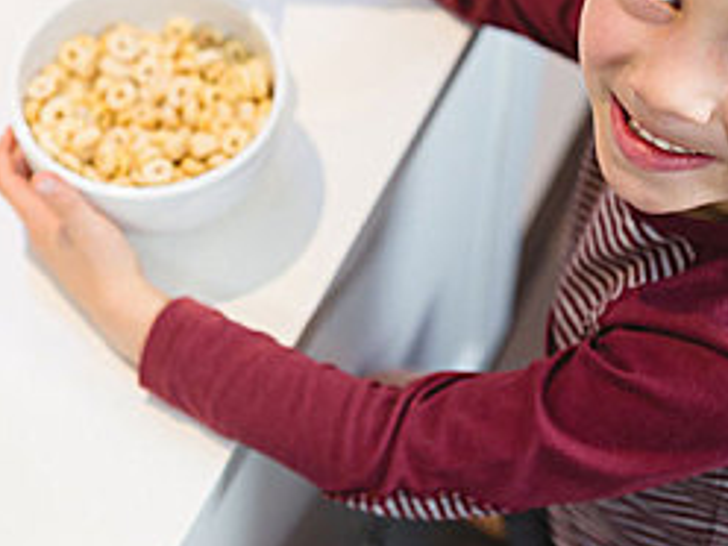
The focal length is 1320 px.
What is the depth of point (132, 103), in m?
0.79
